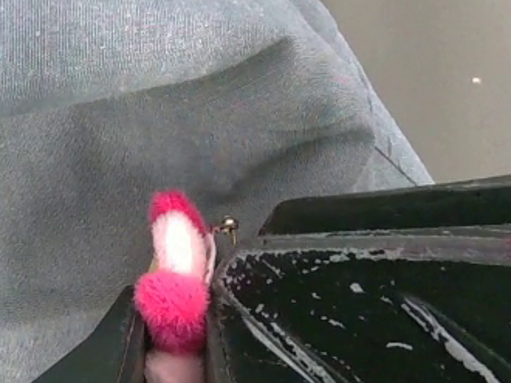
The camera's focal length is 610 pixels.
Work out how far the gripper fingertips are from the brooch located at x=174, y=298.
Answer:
33mm
